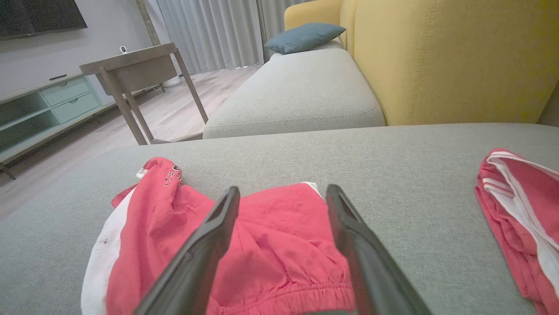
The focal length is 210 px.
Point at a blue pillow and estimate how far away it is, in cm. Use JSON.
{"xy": [311, 35], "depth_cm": 148.2}
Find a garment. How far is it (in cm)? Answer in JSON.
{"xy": [517, 188], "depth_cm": 19.0}
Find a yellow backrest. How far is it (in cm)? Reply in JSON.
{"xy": [457, 57], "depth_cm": 40.2}
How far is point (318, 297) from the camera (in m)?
0.148
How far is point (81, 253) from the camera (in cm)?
26.1
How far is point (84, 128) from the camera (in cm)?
213.3
